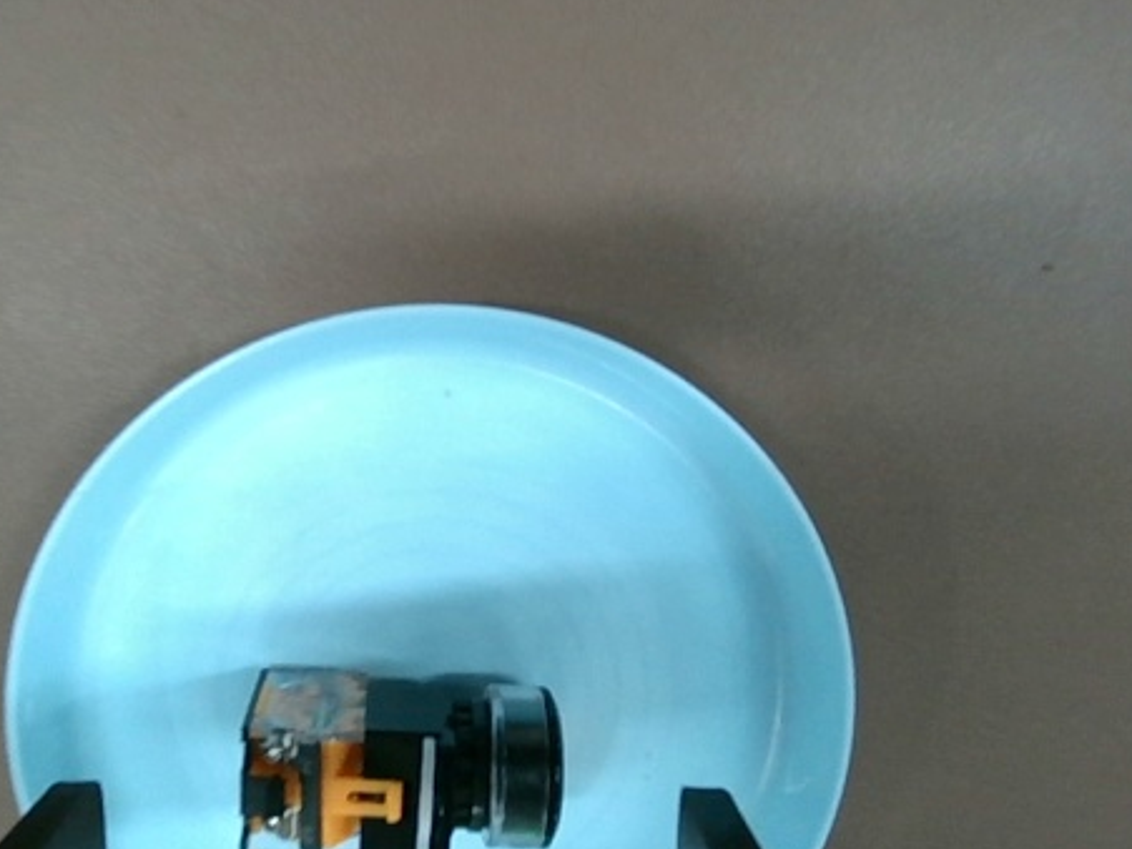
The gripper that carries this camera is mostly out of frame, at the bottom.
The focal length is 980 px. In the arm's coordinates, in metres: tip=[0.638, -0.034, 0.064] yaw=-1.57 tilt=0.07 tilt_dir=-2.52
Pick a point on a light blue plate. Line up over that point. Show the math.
Light blue plate: pixel (397, 488)
Going straight down, the gripper lands at: (394, 758)
Error right in the picture ≈ 0.001 m
Error up in the picture ≈ 0.050 m
Picture right, in the arm's axes = (cos(yaw), sin(yaw)) = (cos(-1.57), sin(-1.57)) = (0.001, -1.000)
Picture up, in the arm's axes = (-sin(yaw), cos(yaw)) = (1.000, 0.001)
Move = error right * picture right + error up * picture up = 0.001 * (0.001, -1.000) + 0.050 * (1.000, 0.001) = (0.050, -0.001) m
New position = tip + move = (0.638, -0.034) + (0.050, -0.001) = (0.688, -0.035) m
Distance to move = sqrt(0.050^2 + (-0.001)^2) = 0.050 m
Already lined up (within 0.02 m)? 0.050 >= 0.02, so no
